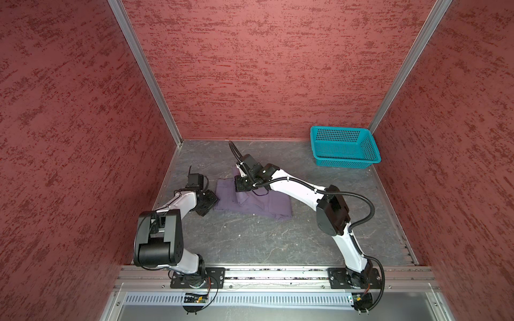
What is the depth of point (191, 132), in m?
1.234
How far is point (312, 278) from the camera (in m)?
0.769
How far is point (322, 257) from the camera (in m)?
0.811
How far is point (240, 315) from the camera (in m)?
0.682
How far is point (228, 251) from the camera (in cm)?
82.3
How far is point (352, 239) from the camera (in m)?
0.602
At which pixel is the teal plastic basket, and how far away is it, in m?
(332, 146), 1.209 m
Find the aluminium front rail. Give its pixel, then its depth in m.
(158, 278), 0.767 m
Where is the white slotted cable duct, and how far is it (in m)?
(129, 300), 0.710 m
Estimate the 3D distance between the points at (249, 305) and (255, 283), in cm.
7.1
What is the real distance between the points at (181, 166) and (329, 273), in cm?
90.6
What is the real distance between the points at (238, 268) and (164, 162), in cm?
70.7
